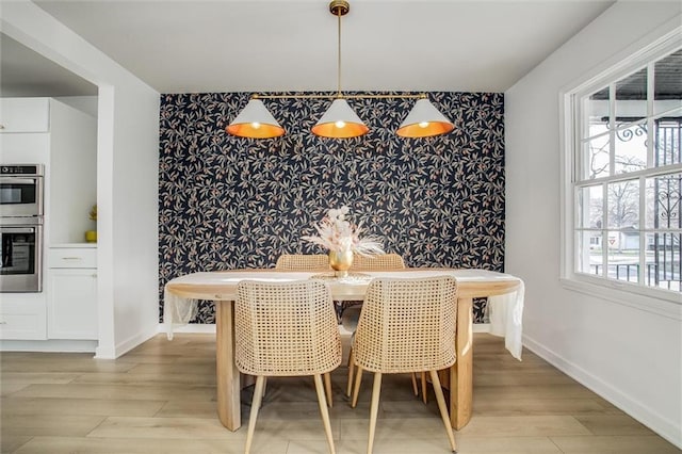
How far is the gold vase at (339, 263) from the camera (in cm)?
230.1
